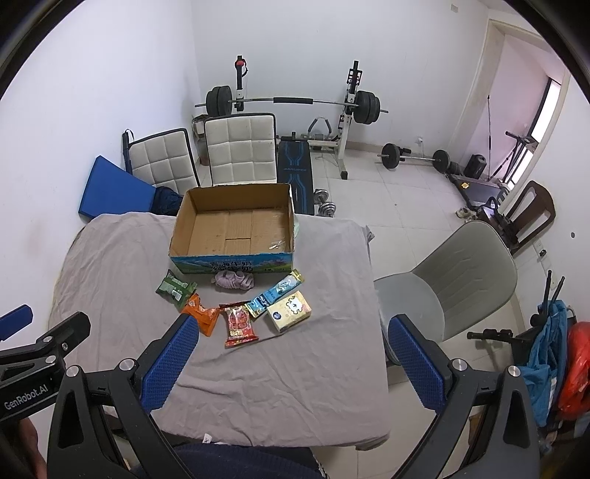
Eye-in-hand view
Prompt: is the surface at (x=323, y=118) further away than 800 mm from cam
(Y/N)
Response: Y.

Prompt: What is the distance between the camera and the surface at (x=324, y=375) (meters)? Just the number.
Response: 0.469

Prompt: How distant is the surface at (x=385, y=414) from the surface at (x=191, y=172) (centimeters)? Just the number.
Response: 134.9

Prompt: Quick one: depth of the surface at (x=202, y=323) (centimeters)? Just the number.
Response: 51.3

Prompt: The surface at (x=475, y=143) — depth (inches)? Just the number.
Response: 78.9

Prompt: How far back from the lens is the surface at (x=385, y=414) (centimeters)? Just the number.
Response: 40.6

